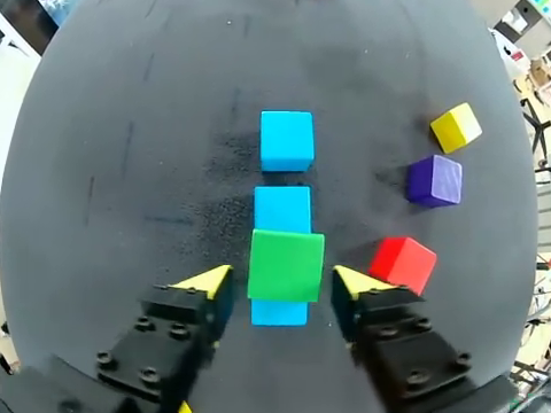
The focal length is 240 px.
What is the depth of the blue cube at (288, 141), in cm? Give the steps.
True span ≈ 3.0 cm
Endpoints: (261, 141), (313, 141)
Span in the image = 313 - 261 = 52 px
Depth = focal length × true span / span in the image = 240 × 3.0 / 52 = 13.8 cm
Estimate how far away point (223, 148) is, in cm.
16.3
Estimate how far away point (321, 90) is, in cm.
18.0
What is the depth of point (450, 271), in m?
0.157
